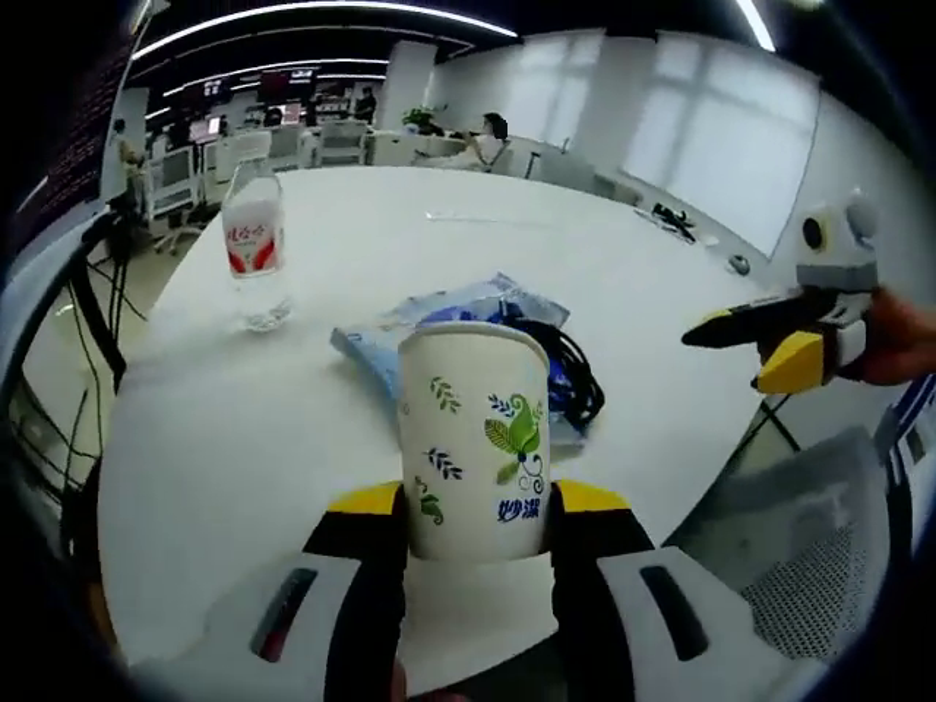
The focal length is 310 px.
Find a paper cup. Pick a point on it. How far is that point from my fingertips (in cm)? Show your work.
Where the fingertips would meet: pixel (472, 470), depth ~ 12.4 cm
Paper cup: pixel (473, 376), depth ~ 10.2 cm
Forward = object depth - fingertip depth = 10.2 - 12.4 = -2.2 cm
Right of the fingertips ~ 0.1 cm
Down from the fingertips ~ -4.2 cm
Distance = sqrt(forward**2 + right**2 + down**2) = sqrt((-2.2)**2 + 0.1**2 + (-4.2)**2) = 4.7 cm
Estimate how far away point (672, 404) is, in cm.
28.6
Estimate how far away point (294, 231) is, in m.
0.410
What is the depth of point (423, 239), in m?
0.454
